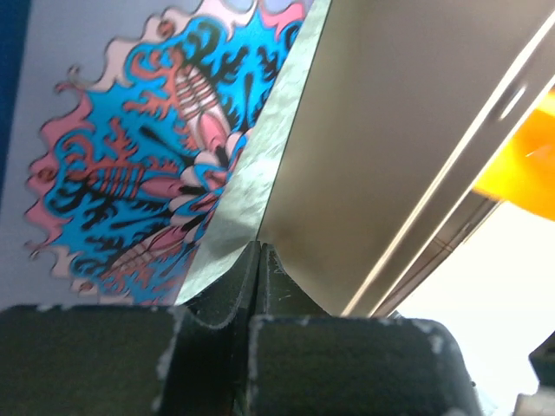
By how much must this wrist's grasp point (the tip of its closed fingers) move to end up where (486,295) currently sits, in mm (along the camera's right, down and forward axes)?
(458, 165, 575)

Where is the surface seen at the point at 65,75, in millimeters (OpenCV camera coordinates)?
(-39, -25, 62)

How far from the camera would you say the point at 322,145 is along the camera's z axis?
0.378ft

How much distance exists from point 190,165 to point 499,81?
79mm

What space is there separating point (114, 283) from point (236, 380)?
0.061 m

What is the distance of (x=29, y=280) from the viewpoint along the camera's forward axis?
8.5cm

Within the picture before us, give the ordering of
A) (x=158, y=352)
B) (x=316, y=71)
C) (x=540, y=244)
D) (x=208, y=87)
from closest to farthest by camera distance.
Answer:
(x=158, y=352) < (x=208, y=87) < (x=316, y=71) < (x=540, y=244)

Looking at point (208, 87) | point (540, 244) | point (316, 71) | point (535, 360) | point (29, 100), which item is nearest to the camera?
point (29, 100)

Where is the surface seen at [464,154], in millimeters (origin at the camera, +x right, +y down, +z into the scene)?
(51, -15, 92)

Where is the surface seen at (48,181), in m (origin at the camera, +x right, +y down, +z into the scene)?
(-0.049, -0.006, 0.073)

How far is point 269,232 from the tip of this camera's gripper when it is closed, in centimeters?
0.8

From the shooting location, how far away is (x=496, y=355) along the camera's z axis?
71.3cm

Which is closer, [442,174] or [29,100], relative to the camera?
[29,100]

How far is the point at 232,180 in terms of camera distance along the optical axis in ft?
0.391

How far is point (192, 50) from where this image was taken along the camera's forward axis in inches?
2.89

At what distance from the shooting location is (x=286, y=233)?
14.1 centimetres

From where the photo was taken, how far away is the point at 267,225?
0.148 m

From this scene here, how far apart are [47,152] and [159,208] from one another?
0.033m

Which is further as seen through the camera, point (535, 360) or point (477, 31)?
point (535, 360)

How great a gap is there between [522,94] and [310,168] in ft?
0.210

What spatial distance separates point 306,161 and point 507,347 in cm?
80.8

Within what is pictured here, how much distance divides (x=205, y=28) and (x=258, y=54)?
15 mm

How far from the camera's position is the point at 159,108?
78 millimetres

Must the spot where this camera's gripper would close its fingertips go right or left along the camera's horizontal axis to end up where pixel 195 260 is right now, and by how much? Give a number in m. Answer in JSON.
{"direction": "left", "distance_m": 0.026}

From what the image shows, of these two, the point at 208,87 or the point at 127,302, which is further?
the point at 127,302

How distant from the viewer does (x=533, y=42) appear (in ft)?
0.235

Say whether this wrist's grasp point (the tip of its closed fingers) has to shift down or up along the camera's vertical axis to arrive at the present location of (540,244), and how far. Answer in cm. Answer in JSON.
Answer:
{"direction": "down", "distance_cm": 5.1}
